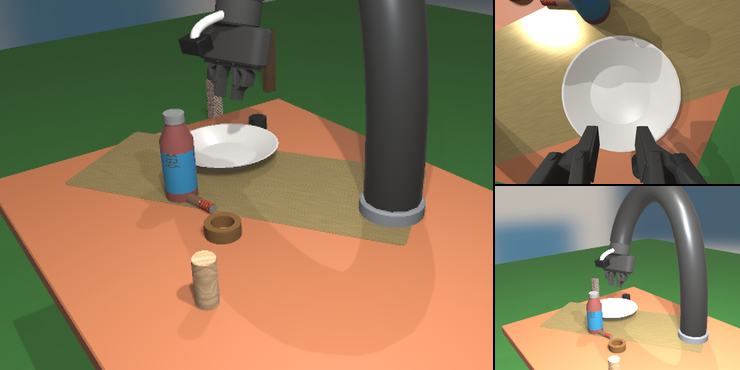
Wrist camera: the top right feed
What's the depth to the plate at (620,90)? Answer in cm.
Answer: 18.7
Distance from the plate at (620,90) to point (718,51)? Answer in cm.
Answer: 16.1
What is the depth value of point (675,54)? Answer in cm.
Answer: 17.6
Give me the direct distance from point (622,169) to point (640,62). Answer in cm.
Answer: 20.3
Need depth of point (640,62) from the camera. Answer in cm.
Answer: 17.2
